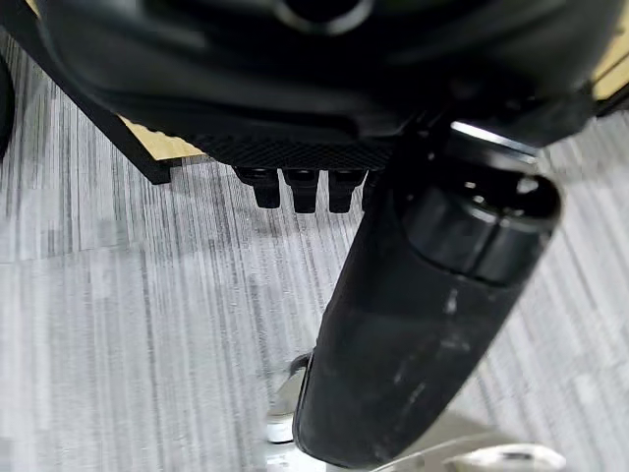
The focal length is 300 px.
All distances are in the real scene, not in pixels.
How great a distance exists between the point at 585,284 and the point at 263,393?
2.484ft

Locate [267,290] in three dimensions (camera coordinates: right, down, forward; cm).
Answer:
(-13.0, 8.8, 63.2)

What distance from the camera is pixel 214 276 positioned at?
2.073 feet

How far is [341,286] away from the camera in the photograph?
7.5cm

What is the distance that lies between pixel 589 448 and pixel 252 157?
0.88m

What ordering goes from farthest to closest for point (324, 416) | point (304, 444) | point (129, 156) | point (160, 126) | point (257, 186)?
1. point (129, 156)
2. point (257, 186)
3. point (304, 444)
4. point (324, 416)
5. point (160, 126)

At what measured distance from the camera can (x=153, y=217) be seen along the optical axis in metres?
0.66

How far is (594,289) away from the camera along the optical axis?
69.2cm

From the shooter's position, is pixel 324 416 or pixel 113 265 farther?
pixel 113 265

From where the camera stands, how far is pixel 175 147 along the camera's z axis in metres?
0.58

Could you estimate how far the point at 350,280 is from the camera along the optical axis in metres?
0.07

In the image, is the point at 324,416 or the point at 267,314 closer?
the point at 324,416

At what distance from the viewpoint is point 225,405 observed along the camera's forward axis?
1.874 ft

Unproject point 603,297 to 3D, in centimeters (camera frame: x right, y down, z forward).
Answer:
(63.6, 11.2, 68.8)

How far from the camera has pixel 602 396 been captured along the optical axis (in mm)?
632

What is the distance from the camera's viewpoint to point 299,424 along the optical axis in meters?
0.11

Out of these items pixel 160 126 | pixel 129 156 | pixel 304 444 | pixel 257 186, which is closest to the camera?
pixel 160 126

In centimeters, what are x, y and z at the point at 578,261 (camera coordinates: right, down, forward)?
(59.1, 2.8, 70.7)

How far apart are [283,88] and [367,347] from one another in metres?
0.06

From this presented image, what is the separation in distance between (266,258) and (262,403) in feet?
0.94

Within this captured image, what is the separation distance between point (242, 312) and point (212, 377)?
0.13 m

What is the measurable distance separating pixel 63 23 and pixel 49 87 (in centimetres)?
101.7
